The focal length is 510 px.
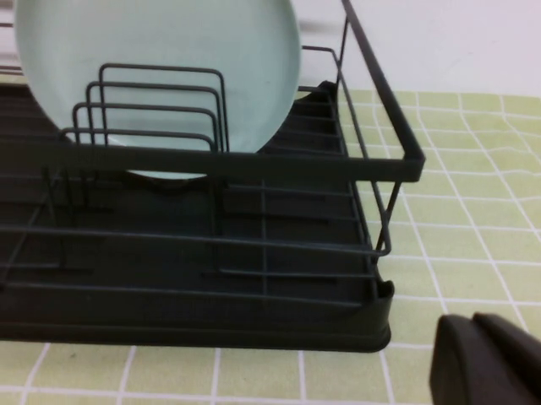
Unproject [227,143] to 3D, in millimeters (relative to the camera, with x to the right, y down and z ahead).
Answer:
(-33, -58, 415)

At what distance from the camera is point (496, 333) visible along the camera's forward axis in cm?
10.3

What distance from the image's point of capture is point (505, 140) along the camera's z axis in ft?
1.946

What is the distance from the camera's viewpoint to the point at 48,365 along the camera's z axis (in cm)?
31.7

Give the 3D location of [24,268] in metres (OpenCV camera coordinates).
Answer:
(-0.169, 0.038, 0.359)

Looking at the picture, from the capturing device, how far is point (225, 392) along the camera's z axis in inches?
12.22

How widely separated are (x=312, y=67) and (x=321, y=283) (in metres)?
0.342

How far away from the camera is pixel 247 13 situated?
1.243 feet

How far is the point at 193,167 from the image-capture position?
0.253 metres

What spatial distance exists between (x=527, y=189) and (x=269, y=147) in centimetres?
26.2

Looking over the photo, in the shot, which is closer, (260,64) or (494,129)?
(260,64)

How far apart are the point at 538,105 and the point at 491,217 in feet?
0.860

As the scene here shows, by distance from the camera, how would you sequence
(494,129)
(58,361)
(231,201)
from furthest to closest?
1. (494,129)
2. (231,201)
3. (58,361)

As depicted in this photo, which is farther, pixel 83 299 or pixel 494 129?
pixel 494 129

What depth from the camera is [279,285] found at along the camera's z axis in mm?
360

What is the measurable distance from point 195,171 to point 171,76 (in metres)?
0.166

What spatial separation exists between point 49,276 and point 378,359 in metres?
0.230

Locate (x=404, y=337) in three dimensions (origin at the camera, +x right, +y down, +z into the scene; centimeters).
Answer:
(9.3, 8.5, 35.1)

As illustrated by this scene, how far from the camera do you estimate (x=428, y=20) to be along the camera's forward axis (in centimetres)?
59.4

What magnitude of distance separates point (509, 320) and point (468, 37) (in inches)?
14.77

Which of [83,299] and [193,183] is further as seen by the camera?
[193,183]

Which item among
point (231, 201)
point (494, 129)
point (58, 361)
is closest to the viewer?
point (58, 361)

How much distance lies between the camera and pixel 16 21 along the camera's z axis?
329 mm
